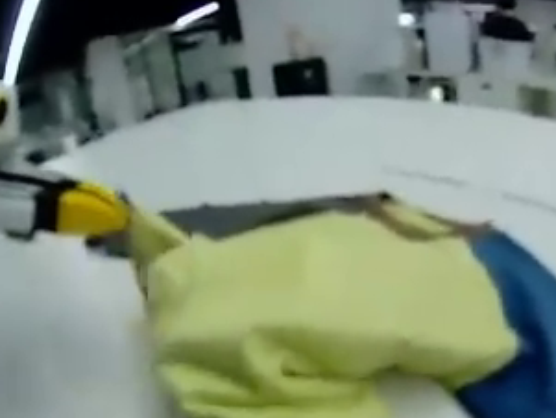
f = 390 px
- How far does the point at (414, 4) lie from the point of view of this shot (feet)?
- approx. 15.9 feet
- Let me know the depth of the point at (69, 367). (Unit: feet)
- approx. 0.8 feet
- Which is the more distant of the point at (466, 58) and the point at (69, 252)?
- the point at (466, 58)
- Please report the distance between the lens and the point at (170, 150). (Unit: feet)
- approx. 3.0 feet
